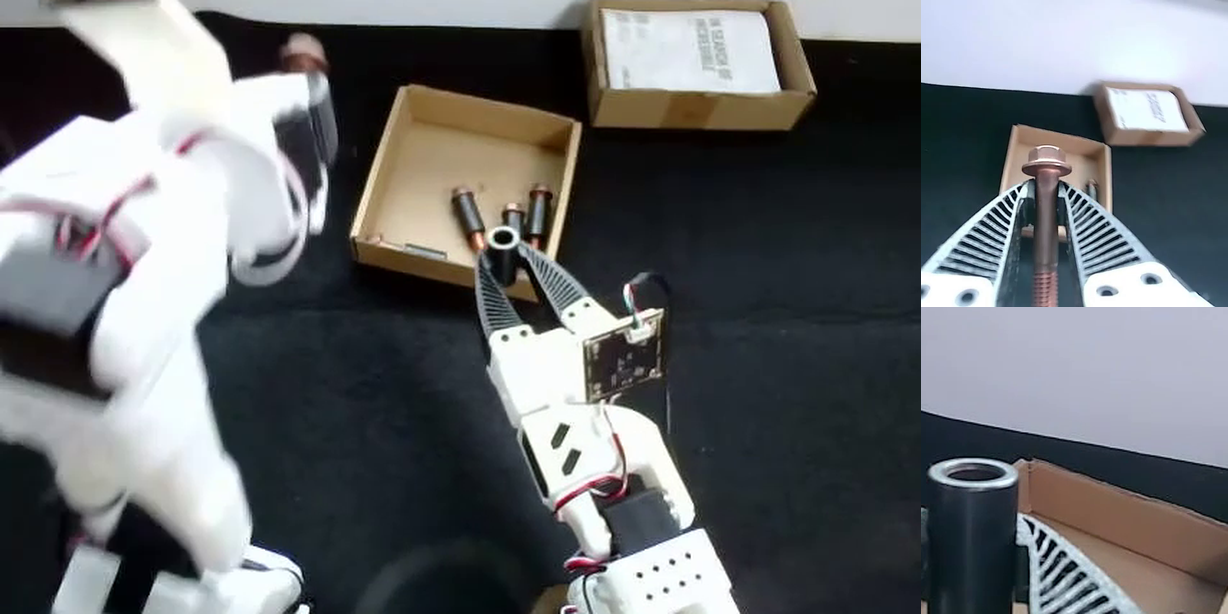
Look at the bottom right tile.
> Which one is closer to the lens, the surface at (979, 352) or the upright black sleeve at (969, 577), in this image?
the upright black sleeve at (969, 577)
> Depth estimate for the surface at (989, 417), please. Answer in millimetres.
508 mm
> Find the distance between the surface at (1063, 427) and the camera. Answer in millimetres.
496 mm
